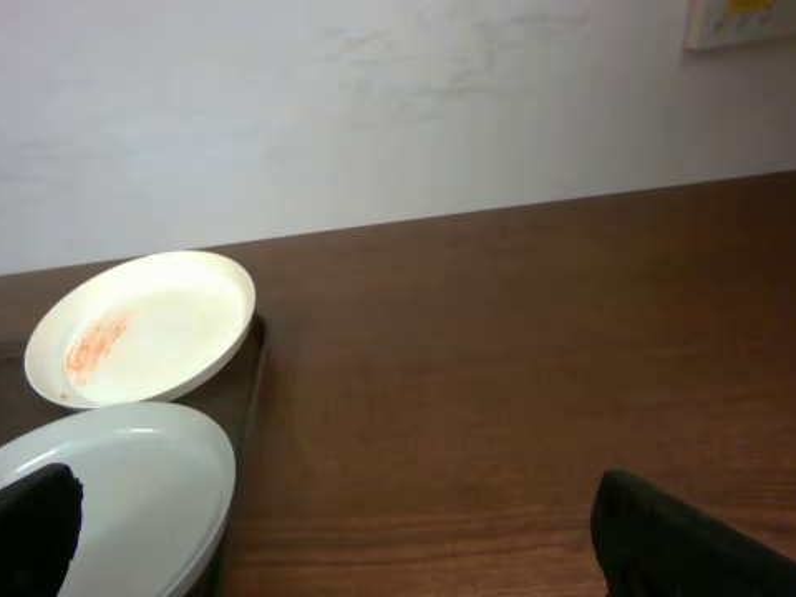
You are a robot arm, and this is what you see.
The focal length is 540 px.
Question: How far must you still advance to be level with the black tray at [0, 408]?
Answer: 26.5 centimeters more.

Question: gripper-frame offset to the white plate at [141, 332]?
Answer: Shift 16.5 centimeters to the left, 14.6 centimeters down and 32.9 centimeters forward.

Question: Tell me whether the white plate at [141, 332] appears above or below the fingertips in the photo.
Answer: In the photo, the white plate at [141, 332] is above the fingertips.

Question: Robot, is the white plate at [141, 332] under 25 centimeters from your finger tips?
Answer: Nope

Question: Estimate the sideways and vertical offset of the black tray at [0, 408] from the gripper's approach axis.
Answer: The alignment correction needed for the black tray at [0, 408] in the gripper frame is 25.9 centimeters to the left and 17.9 centimeters down.

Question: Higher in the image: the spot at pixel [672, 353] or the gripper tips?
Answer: In the image, the spot at pixel [672, 353] appears higher than the gripper tips.

